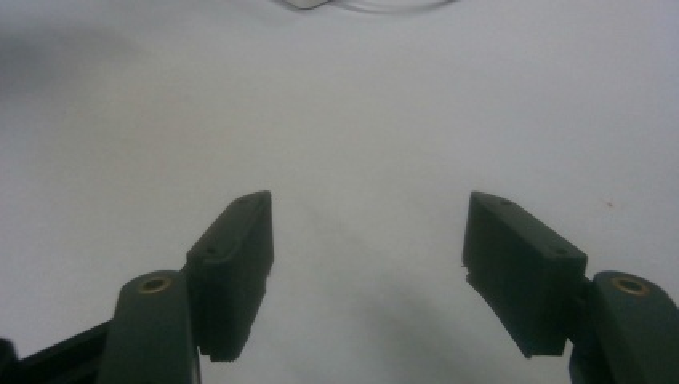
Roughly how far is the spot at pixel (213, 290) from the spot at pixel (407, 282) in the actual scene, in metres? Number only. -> 0.103
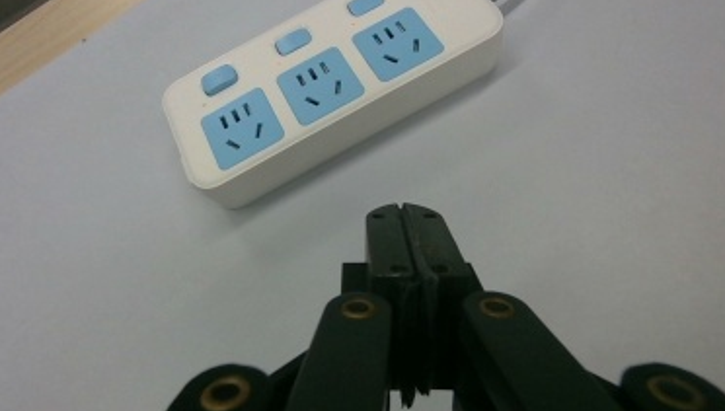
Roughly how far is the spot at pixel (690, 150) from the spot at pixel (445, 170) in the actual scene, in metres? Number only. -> 0.112
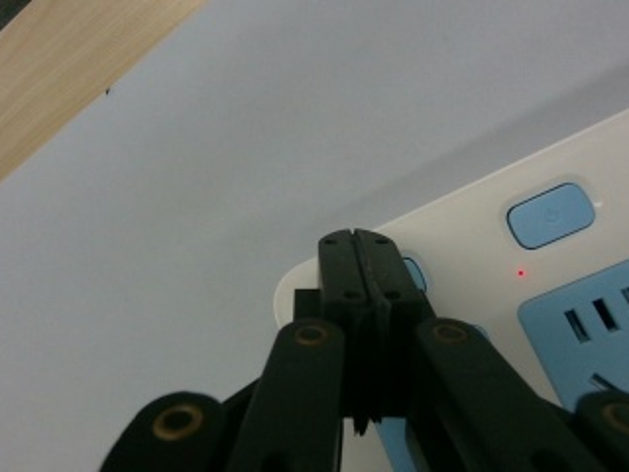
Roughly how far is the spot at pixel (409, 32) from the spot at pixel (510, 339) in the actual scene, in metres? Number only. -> 0.107
